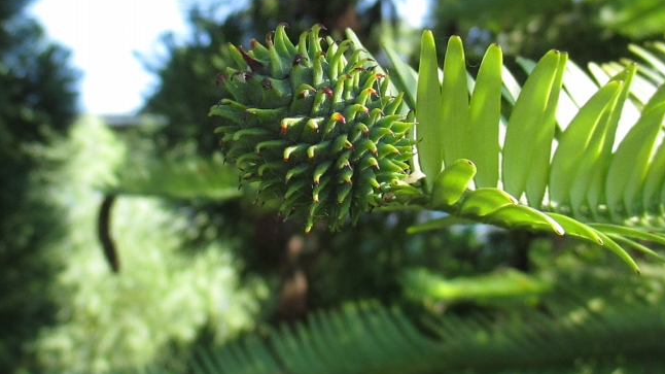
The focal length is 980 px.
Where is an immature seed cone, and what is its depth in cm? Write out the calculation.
Location: (313, 126)
Opposite edges: (231, 49), (387, 192)
Size in the image = sqrt((387 - 231)^2 + (192 - 49)^2) = 212 px
True size ≈ 2.7 cm
Depth = focal length * true size / size in the image = 980 * 2.7 / 212 = 12.5 cm
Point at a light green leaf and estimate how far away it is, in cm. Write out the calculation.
Location: (428, 110)
Opposite edges: (426, 30), (430, 184)
Size in the image = sqrt((430 - 426)^2 + (184 - 30)^2) = 154 px
True size ≈ 2.0 cm
Depth = focal length * true size / size in the image = 980 * 2.0 / 154 = 12.7 cm
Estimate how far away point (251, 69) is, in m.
0.127
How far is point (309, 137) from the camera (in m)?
0.122
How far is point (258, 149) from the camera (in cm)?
12.1
